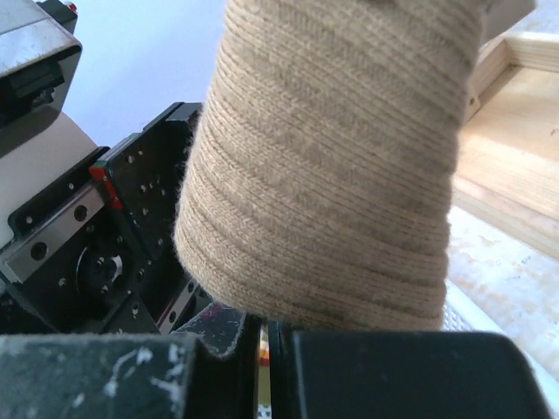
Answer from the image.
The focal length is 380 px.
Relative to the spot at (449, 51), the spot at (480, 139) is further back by 41 centimeters.
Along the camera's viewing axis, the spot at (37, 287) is 12 centimeters out.
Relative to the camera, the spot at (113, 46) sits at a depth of 62 centimeters.
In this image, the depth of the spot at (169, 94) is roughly 70 centimeters.
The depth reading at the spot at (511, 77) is 52 centimeters.
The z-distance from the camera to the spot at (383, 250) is 9 centimeters.
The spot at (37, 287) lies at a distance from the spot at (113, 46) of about 61 centimeters.
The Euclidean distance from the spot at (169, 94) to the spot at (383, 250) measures 69 centimeters.
